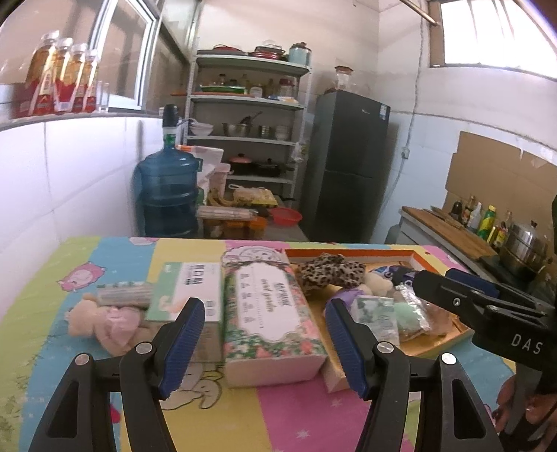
Quick one: how much further out is the point at <429, 237> than the long flowery tissue box at pixel <271, 315>? (Unit: inches)

31.7 inches

Tell me the distance from the viewpoint to the bright cartoon tablecloth at pixel <212, 426>. (Unit: inches)

5.1 inches

Need to know the nearer one: the flat orange-rimmed cardboard tray at pixel <349, 253> or the small striped packet at pixel <122, 294>.

the small striped packet

the depth at the point at <90, 317>? (Unit: inches)

6.5 inches

How far does the point at <229, 123> lie from the point of view of this shot? (Unit: inches)

72.0 inches

For this image, determine the depth of the point at <329, 134>. (Unit: inches)

69.4 inches

How far does the point at <302, 315> lie from the point of view of this shot? (Unit: inches)

7.9 inches

How far from the camera would you say the point at <373, 78> is? (Unit: inches)

81.3 inches

